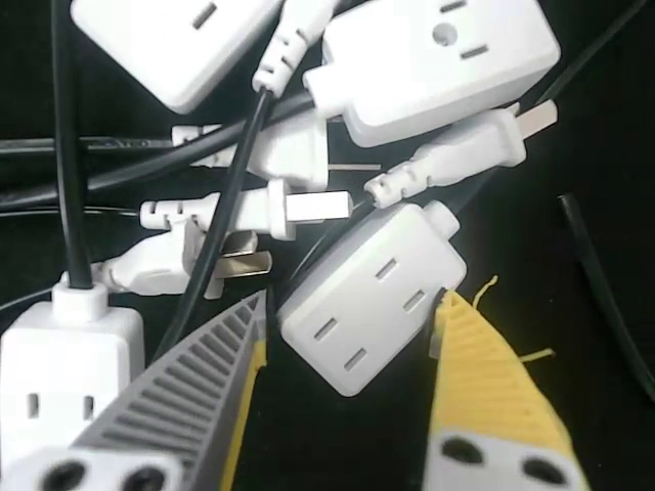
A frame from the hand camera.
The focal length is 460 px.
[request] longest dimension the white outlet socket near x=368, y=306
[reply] That's around 5.3cm.
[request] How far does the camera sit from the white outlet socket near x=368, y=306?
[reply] Approximately 11.4cm.
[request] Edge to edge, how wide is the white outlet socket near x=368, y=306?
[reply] Just about 3.1cm.
